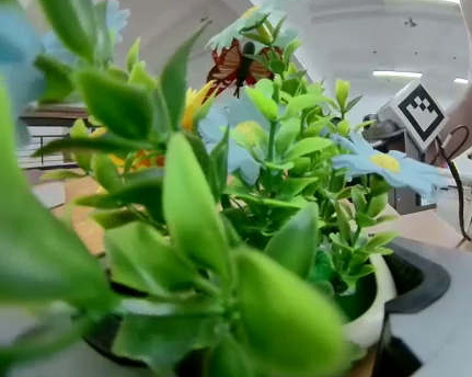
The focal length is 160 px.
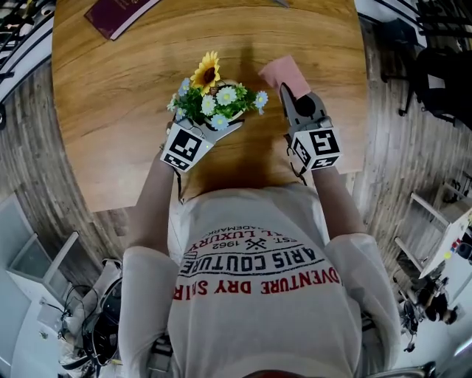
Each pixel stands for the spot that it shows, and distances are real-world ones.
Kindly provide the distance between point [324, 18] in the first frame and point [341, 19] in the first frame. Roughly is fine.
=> about 0.3 meters
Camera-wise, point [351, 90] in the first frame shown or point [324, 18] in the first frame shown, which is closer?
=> point [324, 18] in the first frame shown
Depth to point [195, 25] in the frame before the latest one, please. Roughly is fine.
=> about 2.6 meters
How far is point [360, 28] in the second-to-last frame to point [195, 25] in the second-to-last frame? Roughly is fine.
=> about 3.4 meters
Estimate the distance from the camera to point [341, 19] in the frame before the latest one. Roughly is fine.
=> about 1.5 meters
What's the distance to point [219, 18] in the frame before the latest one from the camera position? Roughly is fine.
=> about 2.3 meters
